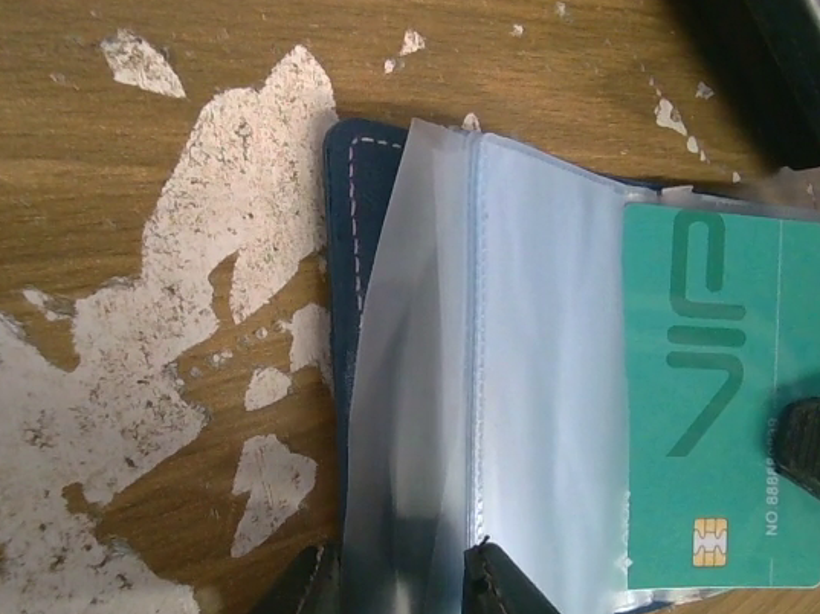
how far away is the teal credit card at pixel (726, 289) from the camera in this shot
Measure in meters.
Somewhere near 0.133 m.

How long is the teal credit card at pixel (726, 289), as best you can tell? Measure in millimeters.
close to 84 mm

